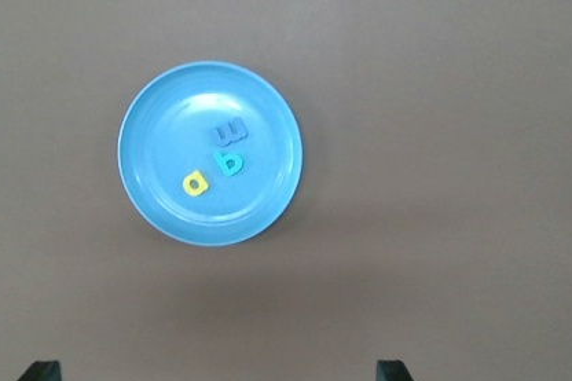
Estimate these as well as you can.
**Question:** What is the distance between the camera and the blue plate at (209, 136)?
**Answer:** 583 mm

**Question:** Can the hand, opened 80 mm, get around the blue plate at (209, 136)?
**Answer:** no

